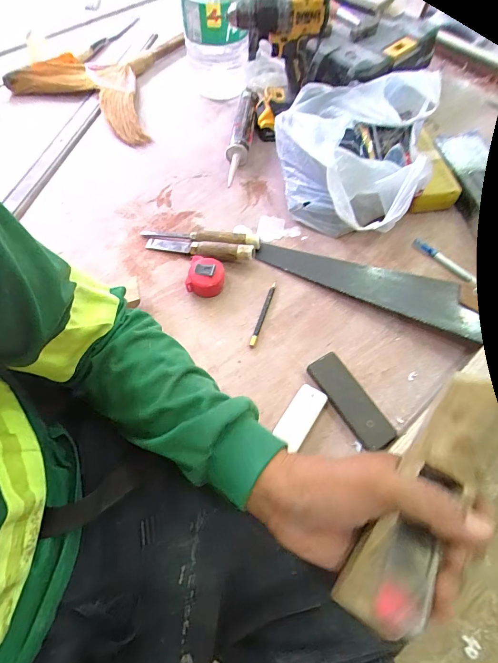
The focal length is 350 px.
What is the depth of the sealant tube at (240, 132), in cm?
79.4
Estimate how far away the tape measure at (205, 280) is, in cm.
60.5
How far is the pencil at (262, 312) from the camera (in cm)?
59.1
